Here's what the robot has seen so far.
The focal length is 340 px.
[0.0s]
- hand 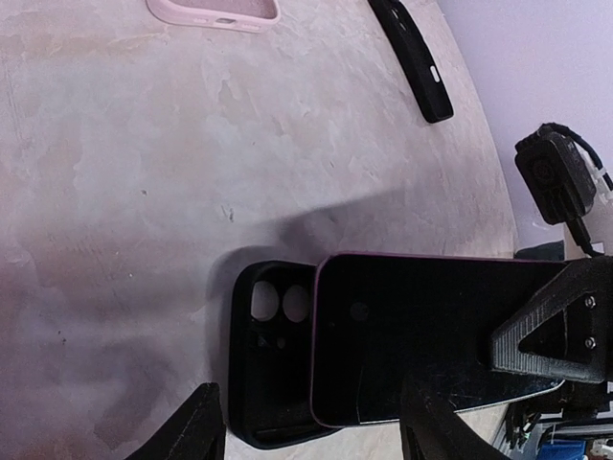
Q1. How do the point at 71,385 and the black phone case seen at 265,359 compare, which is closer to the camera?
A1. The closer one is the point at 71,385.

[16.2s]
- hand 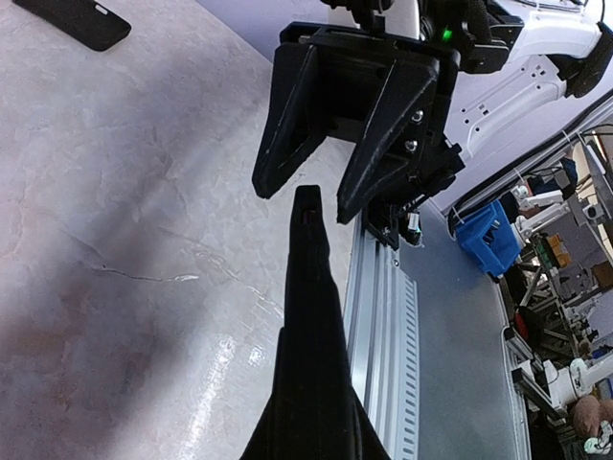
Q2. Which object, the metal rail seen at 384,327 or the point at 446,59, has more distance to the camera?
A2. Probably the metal rail seen at 384,327.

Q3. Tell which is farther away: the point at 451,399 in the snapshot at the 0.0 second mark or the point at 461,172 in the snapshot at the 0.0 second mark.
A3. The point at 461,172 in the snapshot at the 0.0 second mark, by depth.

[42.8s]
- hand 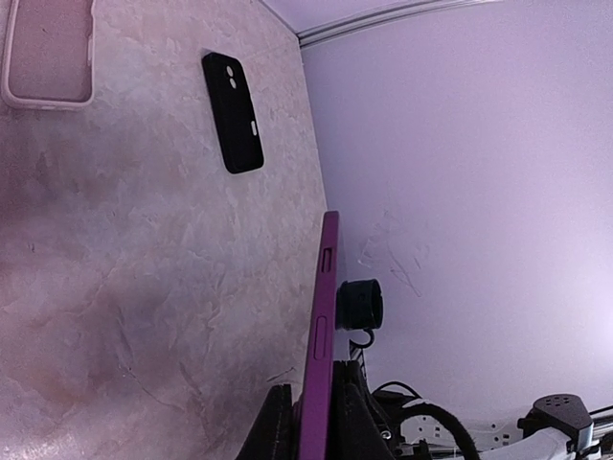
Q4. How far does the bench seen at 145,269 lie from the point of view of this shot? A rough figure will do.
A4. Estimated at 252mm.

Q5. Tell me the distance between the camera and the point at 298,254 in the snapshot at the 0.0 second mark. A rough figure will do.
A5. It's roughly 155mm from the lens.

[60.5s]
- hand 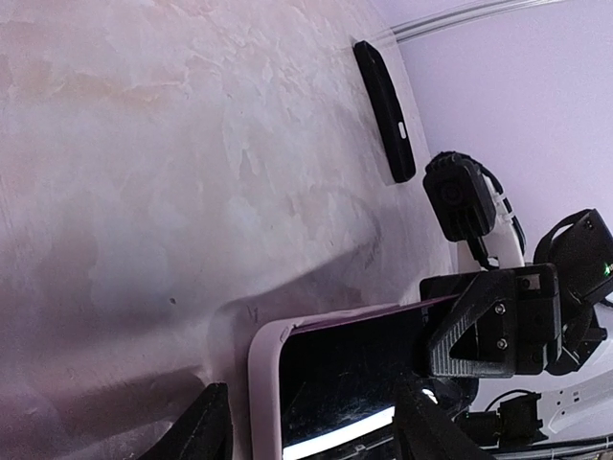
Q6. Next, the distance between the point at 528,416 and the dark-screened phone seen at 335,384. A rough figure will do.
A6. It's about 499mm.

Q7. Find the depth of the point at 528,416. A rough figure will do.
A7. I'd estimate 396mm.

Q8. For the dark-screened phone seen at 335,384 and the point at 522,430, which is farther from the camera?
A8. The point at 522,430 is deeper.

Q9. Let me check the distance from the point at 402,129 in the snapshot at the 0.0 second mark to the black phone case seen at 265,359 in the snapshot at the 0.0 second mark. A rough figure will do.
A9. Looks like 208mm.

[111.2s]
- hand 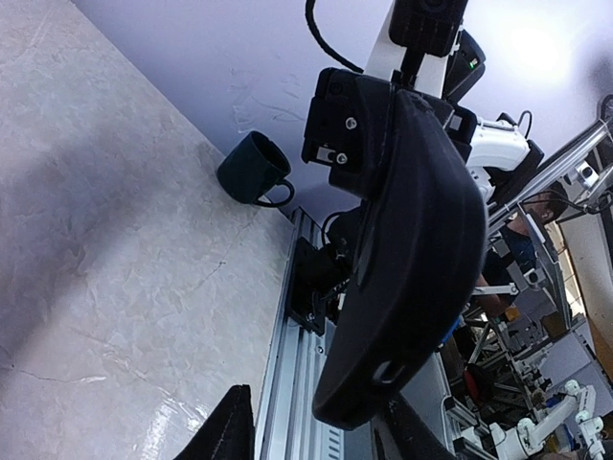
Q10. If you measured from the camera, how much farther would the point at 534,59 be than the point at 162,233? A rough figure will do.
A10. The point at 534,59 sits 179mm further back.

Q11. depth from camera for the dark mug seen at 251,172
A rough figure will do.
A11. Somewhere near 491mm.

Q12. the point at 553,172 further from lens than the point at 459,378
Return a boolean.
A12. false

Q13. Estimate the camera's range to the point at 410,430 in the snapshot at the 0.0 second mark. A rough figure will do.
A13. That's 82mm.

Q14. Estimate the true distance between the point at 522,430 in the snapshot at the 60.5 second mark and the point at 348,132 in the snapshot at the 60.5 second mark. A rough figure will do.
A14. Close to 507mm.

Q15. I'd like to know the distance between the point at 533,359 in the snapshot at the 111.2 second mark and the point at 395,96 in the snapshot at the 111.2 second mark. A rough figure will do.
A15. Estimated: 3675mm.

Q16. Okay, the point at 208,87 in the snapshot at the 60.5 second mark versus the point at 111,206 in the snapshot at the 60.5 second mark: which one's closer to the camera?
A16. Closer: the point at 111,206 in the snapshot at the 60.5 second mark

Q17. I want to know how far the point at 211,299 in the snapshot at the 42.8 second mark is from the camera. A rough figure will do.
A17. The camera is 321mm from the point at 211,299 in the snapshot at the 42.8 second mark.

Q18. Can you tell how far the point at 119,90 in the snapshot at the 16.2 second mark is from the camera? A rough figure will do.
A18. The point at 119,90 in the snapshot at the 16.2 second mark sits about 268mm away.

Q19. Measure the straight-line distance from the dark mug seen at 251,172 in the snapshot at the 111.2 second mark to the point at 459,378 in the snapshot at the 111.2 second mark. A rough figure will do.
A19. 3140mm or so.

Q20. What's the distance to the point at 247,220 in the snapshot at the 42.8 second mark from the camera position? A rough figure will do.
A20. Maybe 401mm.

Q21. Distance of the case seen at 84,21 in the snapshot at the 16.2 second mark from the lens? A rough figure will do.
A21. Around 261mm.

